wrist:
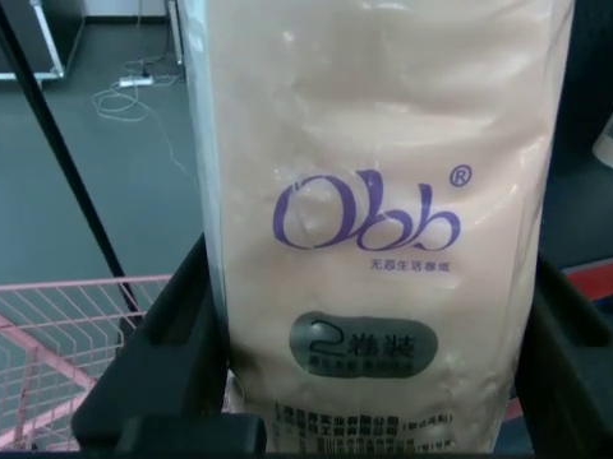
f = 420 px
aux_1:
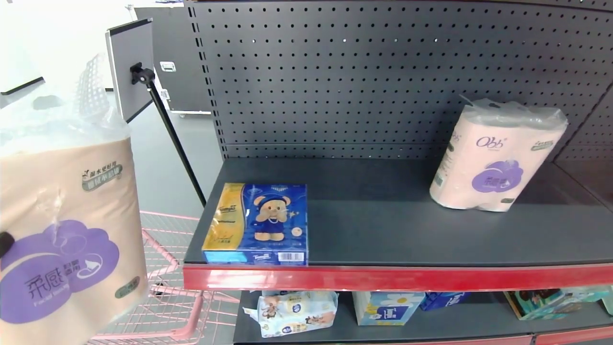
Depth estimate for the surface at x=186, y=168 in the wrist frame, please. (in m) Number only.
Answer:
1.96
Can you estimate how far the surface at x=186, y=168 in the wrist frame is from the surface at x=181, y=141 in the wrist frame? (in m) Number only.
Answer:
0.20
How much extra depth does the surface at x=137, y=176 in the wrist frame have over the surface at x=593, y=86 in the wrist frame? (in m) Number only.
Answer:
1.26
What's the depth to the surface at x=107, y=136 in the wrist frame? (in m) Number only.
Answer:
2.06
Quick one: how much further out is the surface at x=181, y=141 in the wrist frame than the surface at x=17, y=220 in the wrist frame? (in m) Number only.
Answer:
0.40
